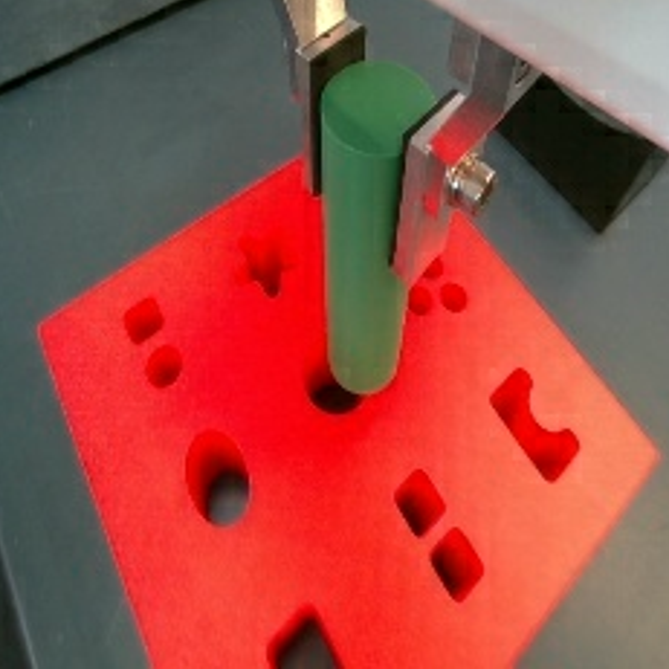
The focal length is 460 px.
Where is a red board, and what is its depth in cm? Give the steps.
Position in the image: (441, 516)
Opposite edges: (127, 590), (546, 316)
Size in pixels = sqrt((546 - 127)^2 + (590 - 316)^2) = 501 px
Physical size ≈ 22.8 cm
Depth = focal length * physical size / size in pixels = 460 * 22.8 / 501 = 20.9 cm
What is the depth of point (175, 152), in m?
0.355
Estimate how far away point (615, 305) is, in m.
0.317
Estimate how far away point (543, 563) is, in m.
0.199
